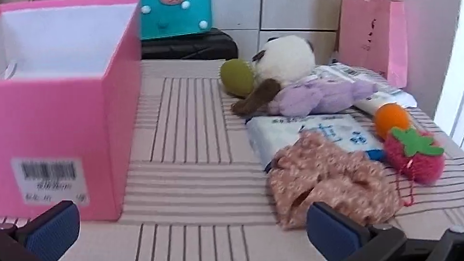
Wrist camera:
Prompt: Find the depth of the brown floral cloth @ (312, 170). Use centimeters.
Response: 25.6

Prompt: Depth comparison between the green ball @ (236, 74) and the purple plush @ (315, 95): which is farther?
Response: green ball

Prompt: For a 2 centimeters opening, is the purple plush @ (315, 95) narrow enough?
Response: no

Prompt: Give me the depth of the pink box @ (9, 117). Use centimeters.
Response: 19.6

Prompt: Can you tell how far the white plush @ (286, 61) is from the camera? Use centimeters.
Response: 39.9

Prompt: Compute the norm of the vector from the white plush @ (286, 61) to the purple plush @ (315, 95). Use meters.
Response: 0.064

